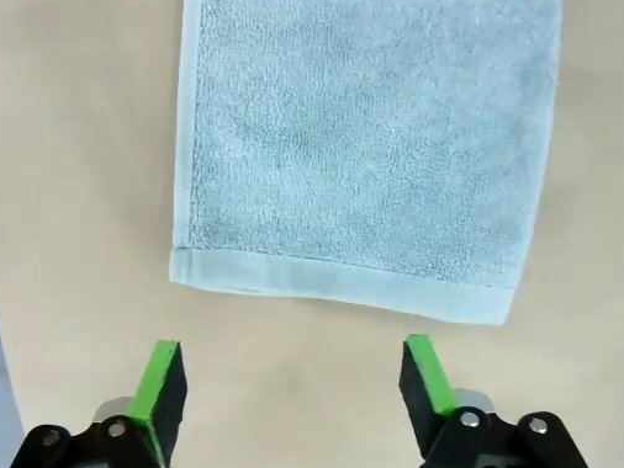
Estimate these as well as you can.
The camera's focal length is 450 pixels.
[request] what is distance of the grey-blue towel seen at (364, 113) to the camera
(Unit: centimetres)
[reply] about 18.8 cm
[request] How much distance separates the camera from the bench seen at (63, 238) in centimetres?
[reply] about 19.9 cm
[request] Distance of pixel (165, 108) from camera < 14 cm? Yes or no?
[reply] no
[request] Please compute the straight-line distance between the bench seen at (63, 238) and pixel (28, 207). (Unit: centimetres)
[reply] about 2.5 cm
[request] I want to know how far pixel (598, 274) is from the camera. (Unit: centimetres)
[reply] about 22.1 cm
